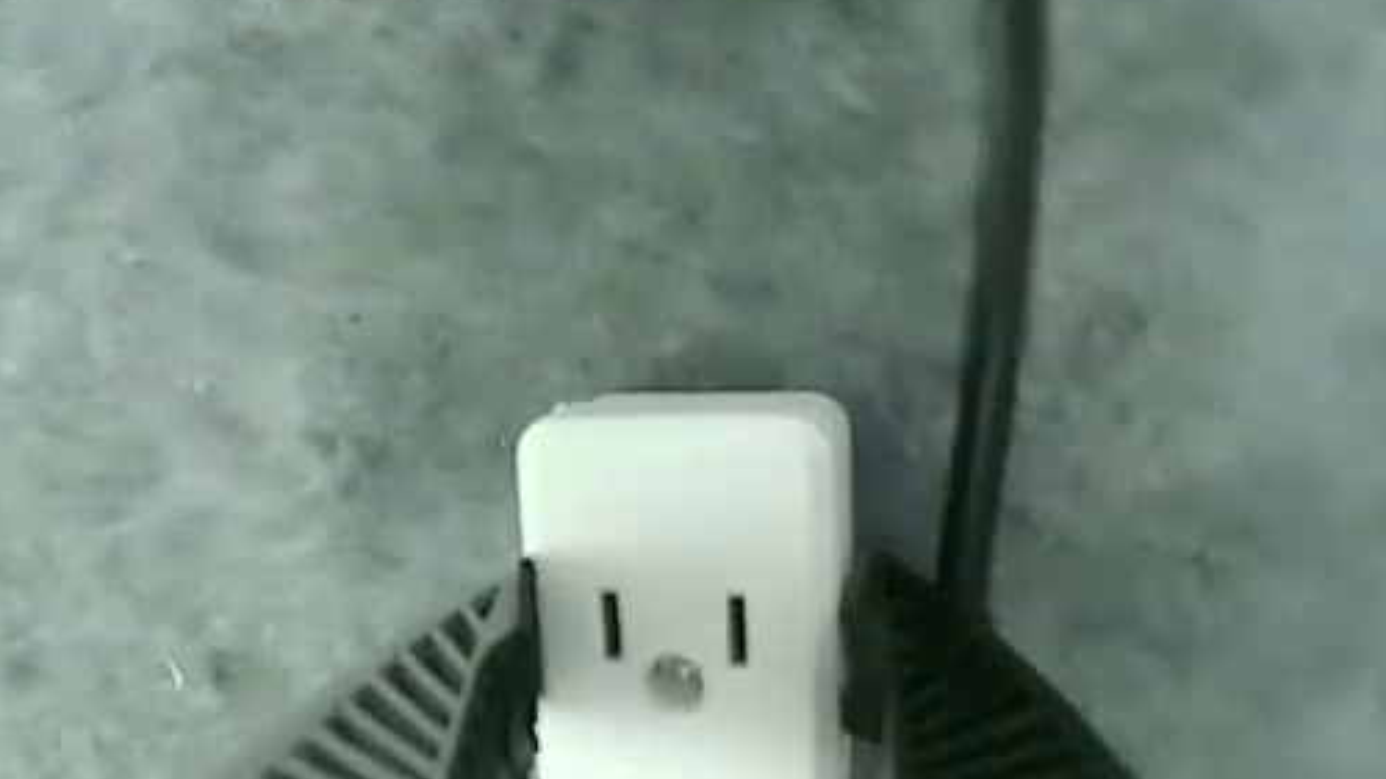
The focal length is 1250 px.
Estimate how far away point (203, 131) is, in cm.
13.5
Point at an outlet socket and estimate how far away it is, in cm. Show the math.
Pixel: (686, 627)
Opposite edges: (547, 686), (841, 686)
Apparent span = 841 - 547 = 294 px
Real span ≈ 2.7 cm
Depth = focal length × real span / apparent span = 1250 × 2.7 / 294 = 11.5 cm
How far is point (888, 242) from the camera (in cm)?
12.7
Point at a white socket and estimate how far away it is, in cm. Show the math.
Pixel: (686, 541)
Opposite edges: (542, 665), (839, 659)
Apparent span = √((839 - 542)² + (665 - 659)²) = 297 px
Real span ≈ 2.7 cm
Depth = focal length × real span / apparent span = 1250 × 2.7 / 297 = 11.4 cm
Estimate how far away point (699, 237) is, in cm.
12.9
